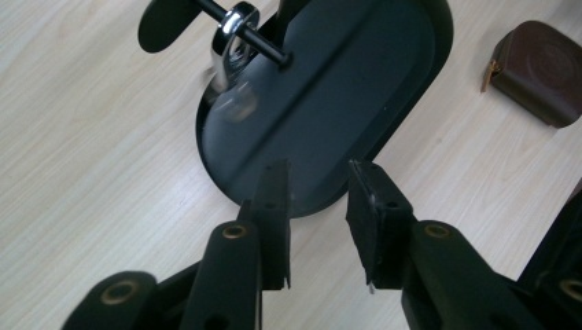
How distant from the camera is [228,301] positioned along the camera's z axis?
0.167ft

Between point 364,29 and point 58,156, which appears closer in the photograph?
point 58,156

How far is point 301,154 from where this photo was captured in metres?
0.285

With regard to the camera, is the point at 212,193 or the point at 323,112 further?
the point at 323,112

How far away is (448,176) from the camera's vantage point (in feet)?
0.996

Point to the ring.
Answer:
(229, 41)

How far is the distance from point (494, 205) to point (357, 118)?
0.558 ft

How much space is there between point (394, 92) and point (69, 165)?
313mm

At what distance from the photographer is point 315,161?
0.940ft

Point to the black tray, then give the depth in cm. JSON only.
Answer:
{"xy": [357, 83], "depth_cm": 30.2}

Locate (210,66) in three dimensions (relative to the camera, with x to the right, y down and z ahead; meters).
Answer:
(-0.076, -0.094, 0.285)

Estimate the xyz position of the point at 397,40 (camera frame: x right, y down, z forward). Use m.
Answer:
(0.114, -0.131, 0.314)

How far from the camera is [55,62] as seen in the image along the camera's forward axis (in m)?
0.266

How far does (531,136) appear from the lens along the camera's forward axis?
12.75 inches

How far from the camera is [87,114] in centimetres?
26.4

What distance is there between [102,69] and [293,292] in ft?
0.880

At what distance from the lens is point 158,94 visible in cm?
27.5

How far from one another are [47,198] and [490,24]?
1.586ft

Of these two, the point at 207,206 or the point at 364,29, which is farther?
the point at 364,29
